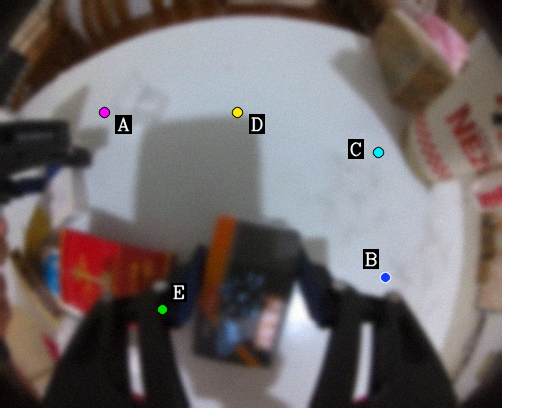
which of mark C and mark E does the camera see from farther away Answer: Mark C.
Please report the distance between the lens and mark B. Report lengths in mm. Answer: 116 millimeters.
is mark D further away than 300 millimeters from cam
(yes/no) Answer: No.
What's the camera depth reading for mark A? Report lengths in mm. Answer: 145 millimeters.
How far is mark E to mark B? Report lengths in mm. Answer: 152 millimeters.
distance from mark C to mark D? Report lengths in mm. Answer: 121 millimeters.
